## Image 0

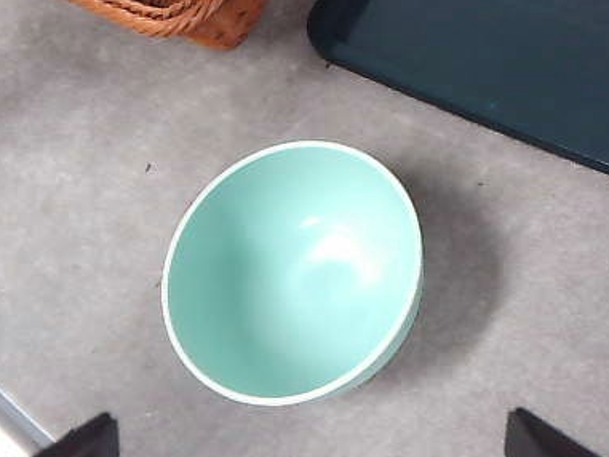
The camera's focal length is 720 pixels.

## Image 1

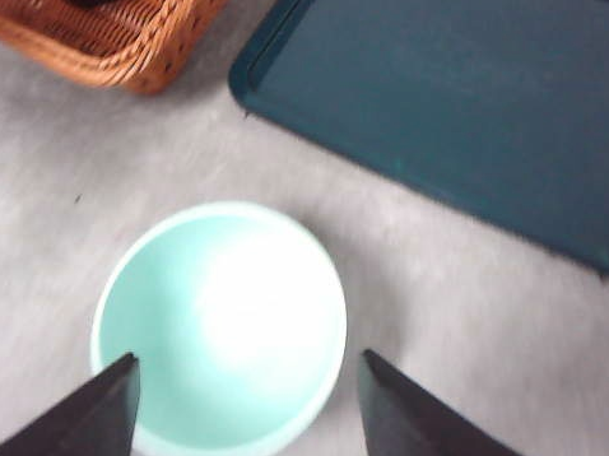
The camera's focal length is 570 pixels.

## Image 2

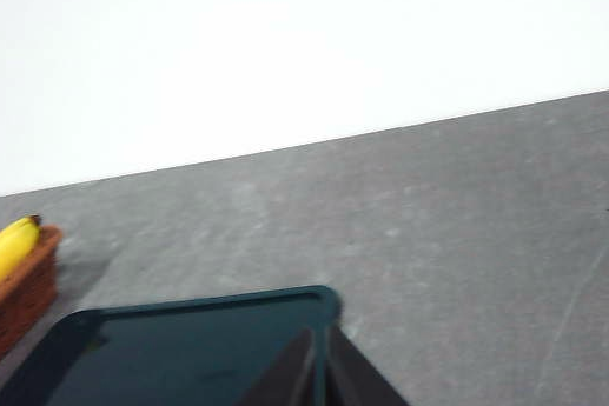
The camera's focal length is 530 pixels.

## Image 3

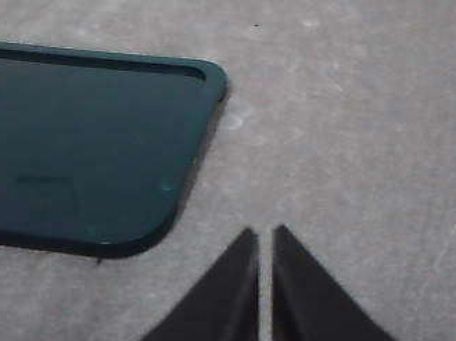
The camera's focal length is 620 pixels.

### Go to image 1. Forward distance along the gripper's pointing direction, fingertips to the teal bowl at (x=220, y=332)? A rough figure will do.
~171 millimeters

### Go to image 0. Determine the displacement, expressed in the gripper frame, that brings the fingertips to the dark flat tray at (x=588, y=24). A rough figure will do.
right: 134 millimeters, then up: 52 millimeters, then forward: 265 millimeters

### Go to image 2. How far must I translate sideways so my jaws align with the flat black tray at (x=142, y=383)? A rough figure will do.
left: 129 millimeters

